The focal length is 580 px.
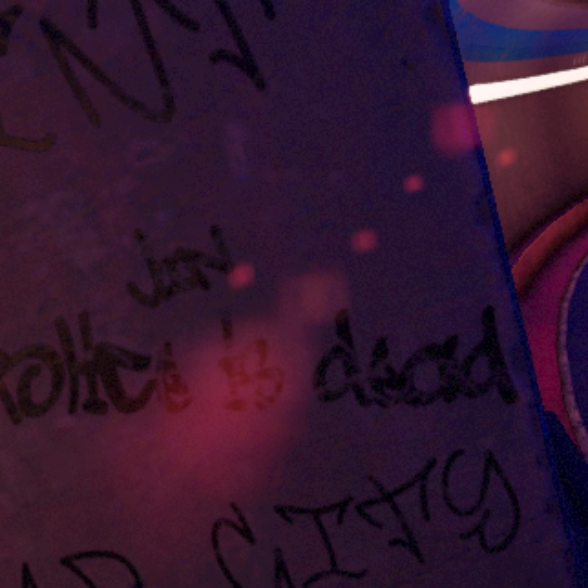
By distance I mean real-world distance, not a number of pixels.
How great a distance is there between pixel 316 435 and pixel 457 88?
54.5 inches

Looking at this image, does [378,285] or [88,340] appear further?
[88,340]

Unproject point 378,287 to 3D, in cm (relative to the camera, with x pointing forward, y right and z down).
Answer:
(214, 32, -3)

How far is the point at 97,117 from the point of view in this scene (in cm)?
213

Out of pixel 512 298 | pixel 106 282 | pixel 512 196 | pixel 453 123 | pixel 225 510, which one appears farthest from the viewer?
pixel 512 196

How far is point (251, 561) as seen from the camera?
249cm

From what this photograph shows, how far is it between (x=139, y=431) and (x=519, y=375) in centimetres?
144

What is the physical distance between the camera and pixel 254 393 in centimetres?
231

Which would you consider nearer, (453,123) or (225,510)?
(453,123)

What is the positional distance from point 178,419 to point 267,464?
0.38 m

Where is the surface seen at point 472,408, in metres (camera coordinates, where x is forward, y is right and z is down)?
(2.20, 0.68, 0.42)

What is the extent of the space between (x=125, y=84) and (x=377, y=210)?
0.98 m

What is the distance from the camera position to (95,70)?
6.83ft

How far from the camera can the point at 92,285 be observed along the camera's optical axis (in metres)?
2.29

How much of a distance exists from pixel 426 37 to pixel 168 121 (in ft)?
3.12

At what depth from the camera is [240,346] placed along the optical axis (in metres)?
2.27

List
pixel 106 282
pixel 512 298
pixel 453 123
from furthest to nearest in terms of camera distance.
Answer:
pixel 106 282 → pixel 512 298 → pixel 453 123

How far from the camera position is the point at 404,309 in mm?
2144

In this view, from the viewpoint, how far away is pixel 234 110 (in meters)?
2.05

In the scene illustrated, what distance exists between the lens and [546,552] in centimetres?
231

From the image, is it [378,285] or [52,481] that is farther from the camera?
[52,481]

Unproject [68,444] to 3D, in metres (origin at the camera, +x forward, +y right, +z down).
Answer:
(2.47, -0.81, 0.53)

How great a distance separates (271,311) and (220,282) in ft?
0.70
